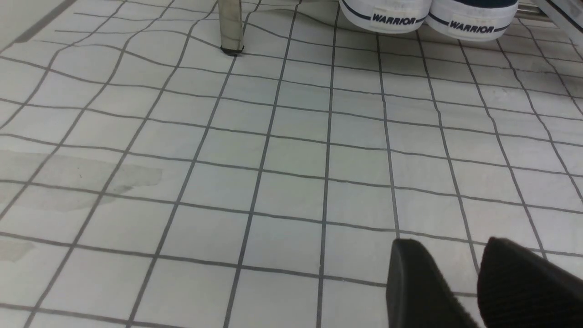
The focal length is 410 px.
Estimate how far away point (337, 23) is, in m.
0.47
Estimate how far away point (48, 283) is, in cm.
22.3
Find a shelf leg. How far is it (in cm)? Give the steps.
Pixel: (231, 24)
Endpoints: (220, 28), (243, 27)
Size in pixels = √((243 - 220)² + (28 - 27)²) = 23 px
Actual size ≈ 2.1 cm
Depth = focal length · actual size / size in pixels = 410 · 2.1 / 23 = 37.4 cm
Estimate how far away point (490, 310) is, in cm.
11.0
